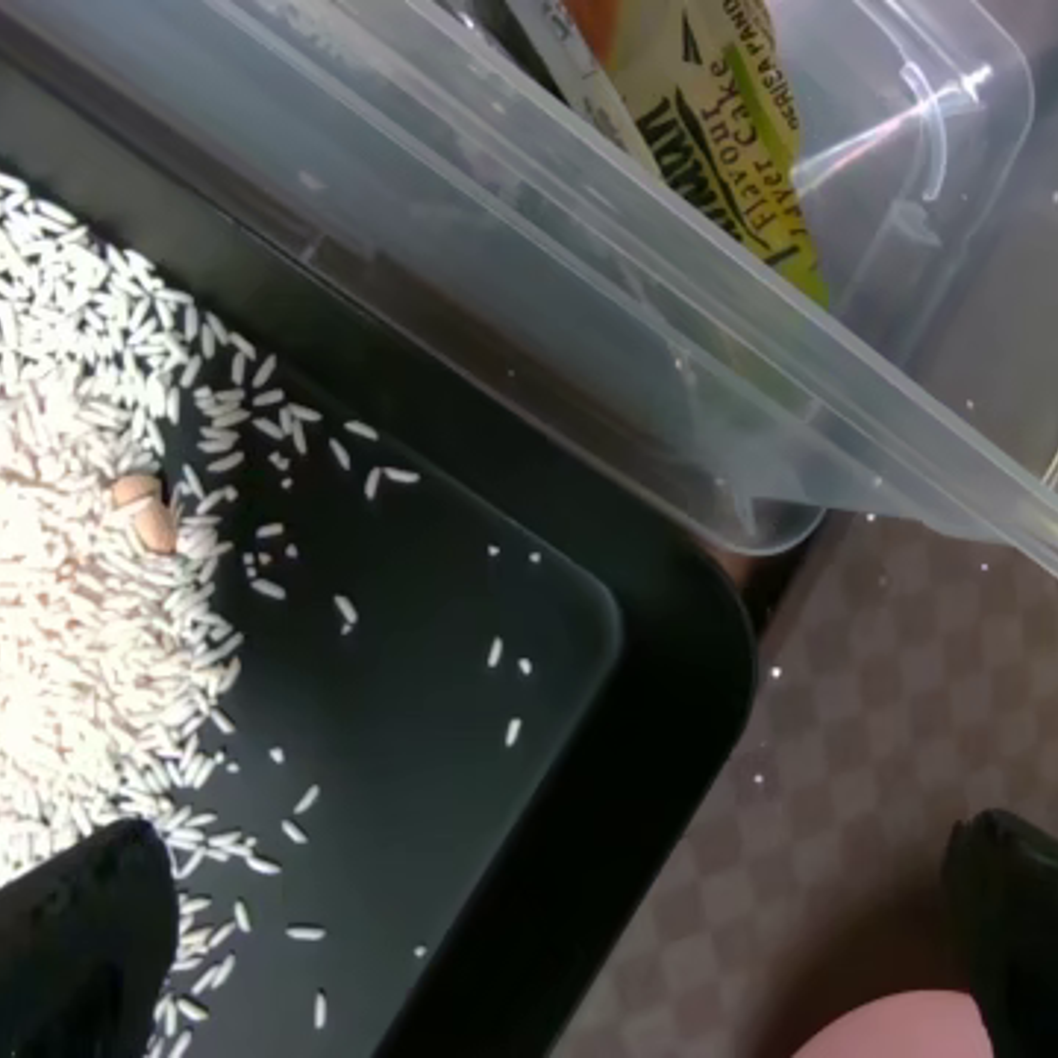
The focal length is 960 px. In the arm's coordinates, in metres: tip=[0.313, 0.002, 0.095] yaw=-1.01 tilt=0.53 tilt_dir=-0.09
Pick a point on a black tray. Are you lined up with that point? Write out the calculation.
Black tray: pixel (483, 853)
Where the gripper would land: (375, 675)
Offset right in the image ≈ 0.023 m
Offset up in the image ≈ -0.039 m
Image right, in the arm's axes = (cos(yaw), sin(yaw)) = (cos(-1.01), sin(-1.01)) = (0.532, -0.847)
Image up, in the arm's axes = (-sin(yaw), cos(yaw)) = (0.847, 0.532)
Move = offset right × image right + offset up × image up = 0.023 × (0.532, -0.847) + (-0.039) × (0.847, 0.532) = (-0.021, -0.040) m
New position = tip + move = (0.313, 0.002) + (-0.021, -0.040) = (0.292, -0.038) m
Length of the move = √((-0.021)² + (-0.040)²) = 0.045 m
Lined up (within 0.02 m)? 0.045 ≥ 0.02, so no
